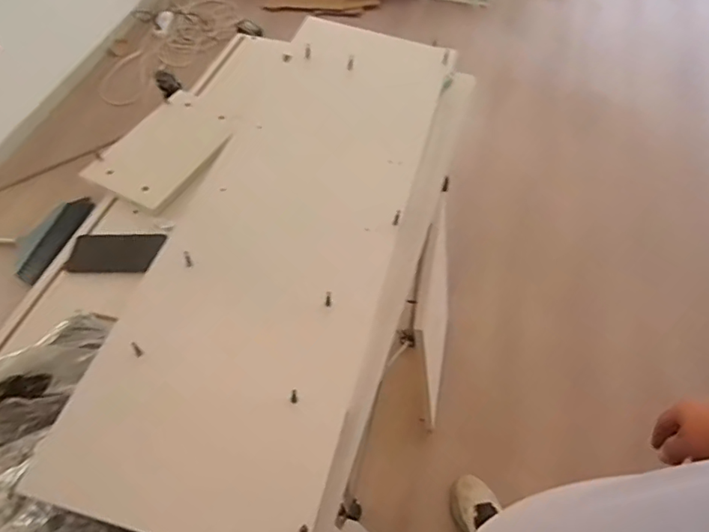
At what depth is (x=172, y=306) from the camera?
0.744 meters

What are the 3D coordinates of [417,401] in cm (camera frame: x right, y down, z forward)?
(17.5, 37.8, 145.5)

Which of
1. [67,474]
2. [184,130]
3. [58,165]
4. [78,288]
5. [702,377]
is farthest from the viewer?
[58,165]

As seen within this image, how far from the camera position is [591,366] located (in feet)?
6.426

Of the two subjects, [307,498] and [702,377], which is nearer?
[307,498]

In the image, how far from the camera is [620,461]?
1879 mm

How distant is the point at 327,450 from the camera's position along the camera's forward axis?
0.660m

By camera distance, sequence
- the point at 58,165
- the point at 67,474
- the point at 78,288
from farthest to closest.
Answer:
the point at 58,165 → the point at 78,288 → the point at 67,474

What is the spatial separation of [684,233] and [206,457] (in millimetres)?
1896

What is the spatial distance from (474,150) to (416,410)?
110.8 cm

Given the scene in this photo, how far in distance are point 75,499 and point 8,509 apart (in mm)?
112

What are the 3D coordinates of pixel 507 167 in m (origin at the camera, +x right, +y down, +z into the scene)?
(0.593, -0.383, 2.026)

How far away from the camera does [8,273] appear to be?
75.10 inches

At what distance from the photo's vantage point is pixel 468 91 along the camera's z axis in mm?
1206

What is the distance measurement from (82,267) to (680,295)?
6.390ft

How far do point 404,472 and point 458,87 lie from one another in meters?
0.975

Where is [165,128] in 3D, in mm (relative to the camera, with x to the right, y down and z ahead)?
(-393, -286, 1083)

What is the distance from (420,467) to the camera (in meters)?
1.394

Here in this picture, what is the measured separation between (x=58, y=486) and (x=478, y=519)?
1.013m

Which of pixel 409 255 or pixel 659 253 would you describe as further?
pixel 659 253

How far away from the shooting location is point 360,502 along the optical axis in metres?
1.336

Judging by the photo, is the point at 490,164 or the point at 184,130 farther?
the point at 490,164

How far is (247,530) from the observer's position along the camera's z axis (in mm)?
591
